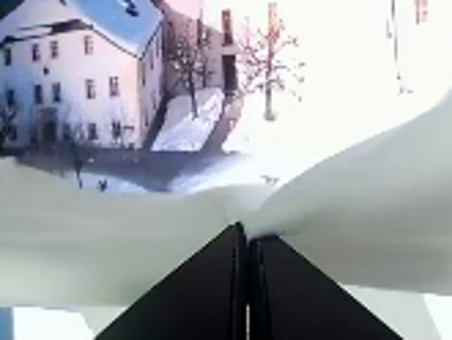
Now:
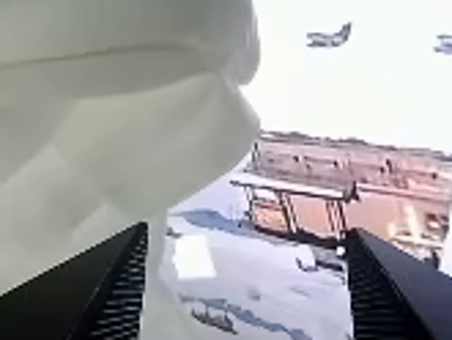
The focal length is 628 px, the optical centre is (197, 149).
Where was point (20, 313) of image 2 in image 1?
on the gripper
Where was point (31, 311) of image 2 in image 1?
on the gripper
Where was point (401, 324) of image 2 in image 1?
on the gripper
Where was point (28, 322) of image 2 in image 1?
on the gripper
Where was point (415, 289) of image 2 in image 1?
on the gripper
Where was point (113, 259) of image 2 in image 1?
on the gripper
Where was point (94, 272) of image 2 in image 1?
on the gripper
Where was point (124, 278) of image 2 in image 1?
on the gripper
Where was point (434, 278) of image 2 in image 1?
on the gripper
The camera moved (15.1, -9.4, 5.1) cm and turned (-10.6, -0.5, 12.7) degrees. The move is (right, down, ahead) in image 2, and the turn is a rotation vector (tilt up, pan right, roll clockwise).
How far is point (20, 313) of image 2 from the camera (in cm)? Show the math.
Match in image 1: it moves with the camera, so can't triangulate
Depth ≈ 11.0 cm
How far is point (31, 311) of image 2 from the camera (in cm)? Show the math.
Match in image 1: it moves with the camera, so can't triangulate
Depth ≈ 11.1 cm
